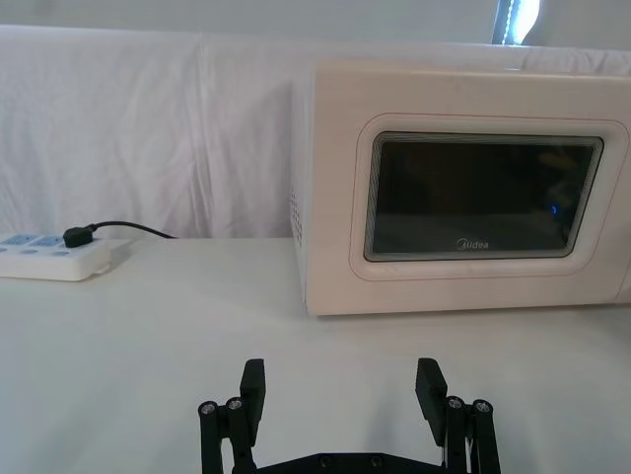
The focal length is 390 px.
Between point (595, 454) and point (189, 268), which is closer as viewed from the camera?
point (595, 454)

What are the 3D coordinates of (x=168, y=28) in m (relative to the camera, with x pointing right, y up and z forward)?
(-0.286, 0.395, 0.734)

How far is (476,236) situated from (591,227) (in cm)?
12.4

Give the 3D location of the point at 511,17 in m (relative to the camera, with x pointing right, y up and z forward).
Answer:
(0.410, 0.468, 0.826)

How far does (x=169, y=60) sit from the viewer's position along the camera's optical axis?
58.3 cm

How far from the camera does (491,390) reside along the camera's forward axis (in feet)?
1.054

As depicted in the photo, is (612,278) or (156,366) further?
(612,278)

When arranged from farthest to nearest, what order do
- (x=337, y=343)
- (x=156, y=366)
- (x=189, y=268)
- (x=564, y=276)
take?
1. (x=189, y=268)
2. (x=564, y=276)
3. (x=337, y=343)
4. (x=156, y=366)

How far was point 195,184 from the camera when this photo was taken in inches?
25.67

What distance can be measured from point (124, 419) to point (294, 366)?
13.5 centimetres

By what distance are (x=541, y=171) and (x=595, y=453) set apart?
23.7cm

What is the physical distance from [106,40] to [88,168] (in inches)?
7.68

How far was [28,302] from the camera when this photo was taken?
429mm

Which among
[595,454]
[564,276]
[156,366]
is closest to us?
[595,454]

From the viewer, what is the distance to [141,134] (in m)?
0.614

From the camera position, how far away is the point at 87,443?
26.2 centimetres

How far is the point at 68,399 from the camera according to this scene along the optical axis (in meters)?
0.299

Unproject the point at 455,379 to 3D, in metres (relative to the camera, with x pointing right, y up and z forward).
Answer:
(0.116, -0.122, 0.331)

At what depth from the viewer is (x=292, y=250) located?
1.917 feet

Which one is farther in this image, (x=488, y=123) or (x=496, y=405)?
(x=488, y=123)

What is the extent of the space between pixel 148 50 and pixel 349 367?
53.6cm

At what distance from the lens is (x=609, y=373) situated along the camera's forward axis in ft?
1.132

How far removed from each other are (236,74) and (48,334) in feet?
1.420
